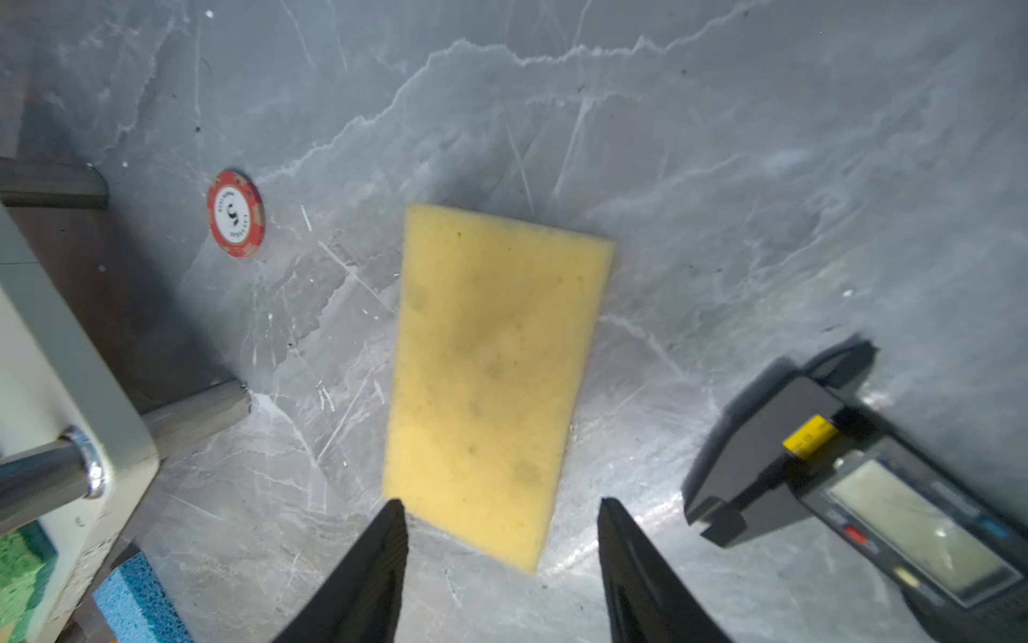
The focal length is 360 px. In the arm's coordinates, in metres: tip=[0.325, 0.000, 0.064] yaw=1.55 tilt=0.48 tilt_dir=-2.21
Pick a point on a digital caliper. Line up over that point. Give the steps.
Digital caliper: pixel (868, 489)
Spot straight below the gripper: (536, 446)
Offset right in the picture ≈ 0.090 m
Offset up in the picture ≈ 0.006 m (measured parallel to the ground, though from here the point appears below the landing spot)
Picture right, in the arm's axes = (cos(yaw), sin(yaw)) = (cos(1.55), sin(1.55)) = (0.021, 1.000)
Picture up, in the arm's axes = (-sin(yaw), cos(yaw)) = (-1.000, 0.021)
Move = offset right × picture right + offset up × picture up = 0.090 × (0.021, 1.000) + 0.006 × (-1.000, 0.021) = (-0.004, 0.090) m
New position = tip + move = (0.325, 0.000) + (-0.004, 0.090) = (0.321, 0.090) m
Length of the move = √((-0.004)² + 0.090²) = 0.090 m
Lined up before moving (within 0.02 m)? 0.090 ≥ 0.02, so no
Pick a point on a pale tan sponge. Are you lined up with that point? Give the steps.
Pale tan sponge: pixel (489, 378)
Spot straight below the gripper: (536, 446)
Offset right in the picture ≈ -0.018 m
Offset up in the picture ≈ 0.021 m
Picture right, in the arm's axes = (cos(yaw), sin(yaw)) = (cos(1.55), sin(1.55)) = (0.021, 1.000)
Picture up, in the arm's axes = (-sin(yaw), cos(yaw)) = (-1.000, 0.021)
Move = offset right × picture right + offset up × picture up = -0.018 × (0.021, 1.000) + 0.021 × (-1.000, 0.021) = (-0.021, -0.018) m
New position = tip + move = (0.325, 0.000) + (-0.021, -0.018) = (0.304, -0.018) m
Length of the move = √((-0.021)² + (-0.018)²) = 0.028 m
Lined up (within 0.02 m)? 0.028 ≥ 0.02, so no
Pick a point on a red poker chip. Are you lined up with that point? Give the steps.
Red poker chip: pixel (234, 215)
Spot straight below the gripper: (536, 446)
Offset right in the picture ≈ -0.165 m
Offset up in the picture ≈ 0.078 m
Picture right, in the arm's axes = (cos(yaw), sin(yaw)) = (cos(1.55), sin(1.55)) = (0.021, 1.000)
Picture up, in the arm's axes = (-sin(yaw), cos(yaw)) = (-1.000, 0.021)
Move = offset right × picture right + offset up × picture up = -0.165 × (0.021, 1.000) + 0.078 × (-1.000, 0.021) = (-0.081, -0.163) m
New position = tip + move = (0.325, 0.000) + (-0.081, -0.163) = (0.244, -0.163) m
Length of the move = √((-0.081)² + (-0.163)²) = 0.182 m
Lined up (within 0.02 m)? 0.182 ≥ 0.02, so no
